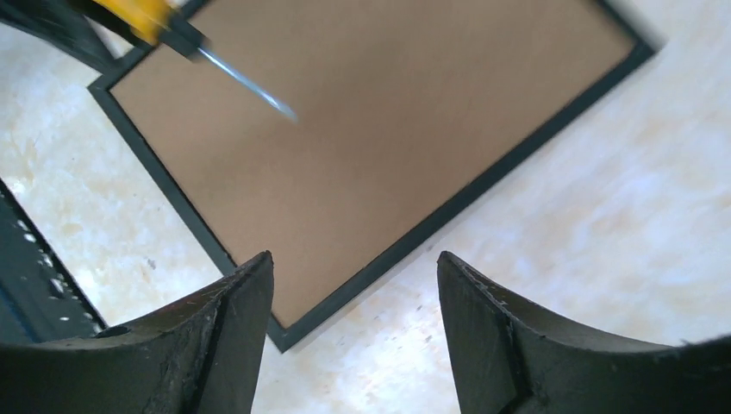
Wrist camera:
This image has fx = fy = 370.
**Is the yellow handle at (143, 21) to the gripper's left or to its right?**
I'd say left.

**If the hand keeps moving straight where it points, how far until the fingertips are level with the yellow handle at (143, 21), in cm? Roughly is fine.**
Close to 6 centimetres.

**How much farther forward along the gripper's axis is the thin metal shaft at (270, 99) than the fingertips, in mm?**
Looks like 234 millimetres.

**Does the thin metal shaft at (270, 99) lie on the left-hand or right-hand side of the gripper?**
Left!

